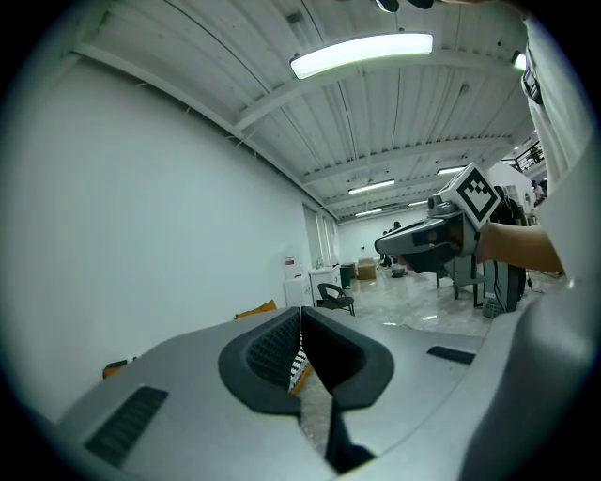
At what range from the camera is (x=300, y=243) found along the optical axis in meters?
3.093

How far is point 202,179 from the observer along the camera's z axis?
3.968 feet

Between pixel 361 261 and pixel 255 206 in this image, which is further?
pixel 361 261

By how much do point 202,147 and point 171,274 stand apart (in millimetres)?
1317

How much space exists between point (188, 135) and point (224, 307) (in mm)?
1787

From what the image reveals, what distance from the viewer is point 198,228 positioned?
112.8cm

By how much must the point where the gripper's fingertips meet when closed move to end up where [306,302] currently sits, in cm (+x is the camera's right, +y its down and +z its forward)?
(8.5, 89.8, 194.3)

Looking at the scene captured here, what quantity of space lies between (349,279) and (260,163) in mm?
3897

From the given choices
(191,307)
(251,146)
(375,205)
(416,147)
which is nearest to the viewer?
(191,307)

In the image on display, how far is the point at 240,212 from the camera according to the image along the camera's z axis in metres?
1.656

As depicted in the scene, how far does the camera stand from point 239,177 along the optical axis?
1723 mm

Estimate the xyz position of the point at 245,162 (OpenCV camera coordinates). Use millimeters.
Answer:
(-798, -1114, 1854)

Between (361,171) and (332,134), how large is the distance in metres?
1.644

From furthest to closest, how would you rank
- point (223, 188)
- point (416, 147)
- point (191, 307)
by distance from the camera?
point (416, 147), point (223, 188), point (191, 307)

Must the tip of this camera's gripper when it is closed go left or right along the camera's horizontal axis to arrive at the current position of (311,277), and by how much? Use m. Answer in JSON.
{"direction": "right", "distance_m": 0.238}

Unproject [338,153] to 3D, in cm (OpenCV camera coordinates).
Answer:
(76.9, -174.0, 257.8)

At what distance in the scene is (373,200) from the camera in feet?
16.511

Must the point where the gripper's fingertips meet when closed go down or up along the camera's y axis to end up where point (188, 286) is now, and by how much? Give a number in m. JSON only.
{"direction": "down", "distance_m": 0.323}

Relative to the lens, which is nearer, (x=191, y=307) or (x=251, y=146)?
(x=191, y=307)

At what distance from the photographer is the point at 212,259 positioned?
1.206 metres

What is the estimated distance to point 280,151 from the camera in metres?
2.328

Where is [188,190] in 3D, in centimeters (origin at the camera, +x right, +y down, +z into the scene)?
(-102.1, -44.9, 106.3)

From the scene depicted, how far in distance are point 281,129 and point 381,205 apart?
4728 millimetres

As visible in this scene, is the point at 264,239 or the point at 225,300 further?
the point at 264,239

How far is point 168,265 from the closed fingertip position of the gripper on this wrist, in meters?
1.240

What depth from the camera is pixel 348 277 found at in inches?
164.71

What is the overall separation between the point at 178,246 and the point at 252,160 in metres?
1.702
